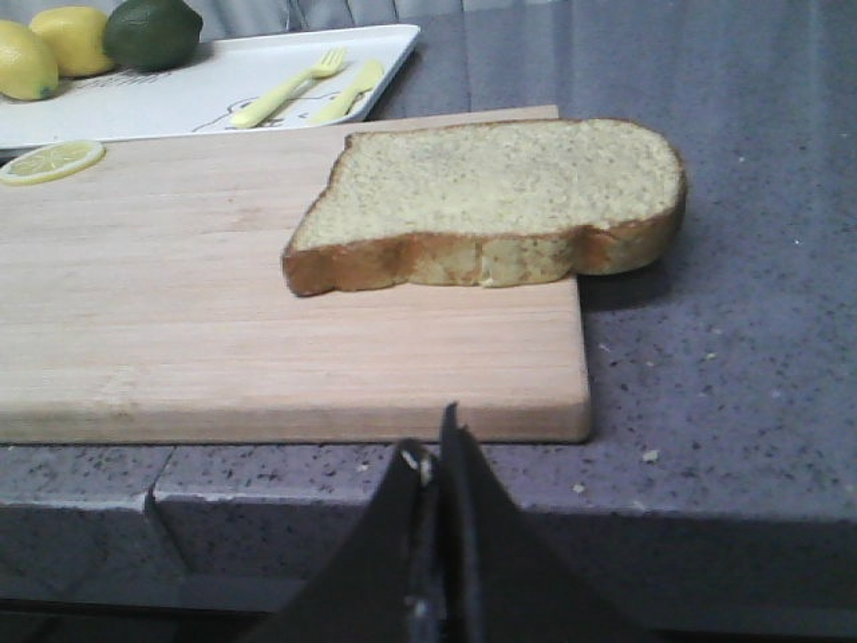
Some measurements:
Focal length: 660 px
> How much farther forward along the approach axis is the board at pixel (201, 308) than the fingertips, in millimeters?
127 mm.
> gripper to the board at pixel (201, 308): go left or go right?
Left.
